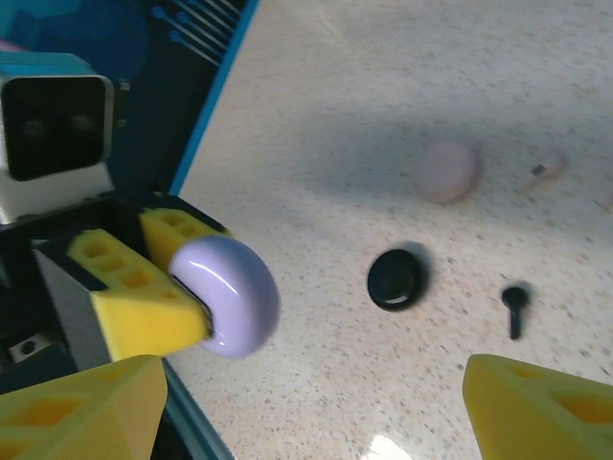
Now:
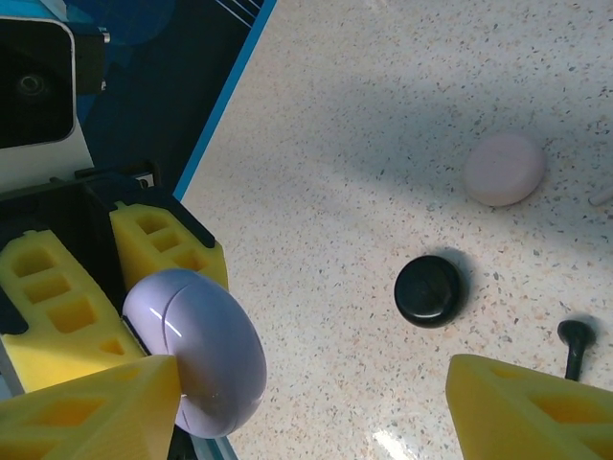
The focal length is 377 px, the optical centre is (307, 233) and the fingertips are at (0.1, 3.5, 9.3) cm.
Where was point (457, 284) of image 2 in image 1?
[418, 271]
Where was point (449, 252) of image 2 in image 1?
[410, 245]
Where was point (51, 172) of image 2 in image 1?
[82, 195]
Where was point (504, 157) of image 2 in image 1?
[445, 160]
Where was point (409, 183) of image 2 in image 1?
[371, 191]
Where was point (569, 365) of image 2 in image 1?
[512, 324]
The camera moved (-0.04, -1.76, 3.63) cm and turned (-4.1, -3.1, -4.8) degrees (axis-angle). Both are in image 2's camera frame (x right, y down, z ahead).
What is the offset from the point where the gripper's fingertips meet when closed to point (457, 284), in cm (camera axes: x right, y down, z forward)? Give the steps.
Same point in image 1: (418, 271)
Lens distortion: small
Corrected for the turn = (418, 271) rotated by (4.1, 3.1, 4.8) degrees = (437, 254)
Disparity in y = 254 − 284 = -30 px
Pixels from centre = 254 − 233 = 21 px
Depth = (focal length × move down − pixels from centre × move ahead) ÷ disparity = (377 × (-1.76) − 21 × 3.63) ÷ (-30) = (-663.52 − 76.23) ÷ (-30) = -739.75 ÷ (-30) = 24.7 cm
Right of the camera = (x − centre x) × depth ÷ focal length = (457 − 307) × 24.7 ÷ 377 = 9.8 cm
Down from the camera = (y − centre y) × depth ÷ focal length = (284 − 233) × 24.7 ÷ 377 = 3.3 cm
From the fingertips = (right, down, depth) − fingertips = (9.8, 3.3, 24.7) − (0.1, 3.5, 9.3) = (9.7, -0.2, 15.4) cm
Between the fingers? no
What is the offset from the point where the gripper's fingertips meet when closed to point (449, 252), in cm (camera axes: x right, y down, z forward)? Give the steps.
Same point in image 1: (410, 245)
Lens distortion: small
Corrected for the turn = (410, 245) rotated by (4.1, 3.1, 4.8) degrees = (432, 228)
Disparity in y = 228 − 252 = -24 px
Pixels from centre = 228 − 233 = -5 px
Depth = (focal length × move down − pixels from centre × move ahead) ÷ disparity = (377 × (-1.76) − (-5) × 3.63) ÷ (-24) = (-663.52 − (-18.15)) ÷ (-24) = -645.37 ÷ (-24) = 26.9 cm
Right of the camera = (x − centre x) × depth ÷ focal length = (449 − 307) × 26.9 ÷ 377 = 10.1 cm
Down from the camera = (y − centre y) × depth ÷ focal length = (252 − 233) × 26.9 ÷ 377 = 1.4 cm
From the fingertips = (right, down, depth) − fingertips = (10.1, 1.4, 26.9) − (0.1, 3.5, 9.3) = (10.0, -2.1, 17.6) cm
Between the fingers? no
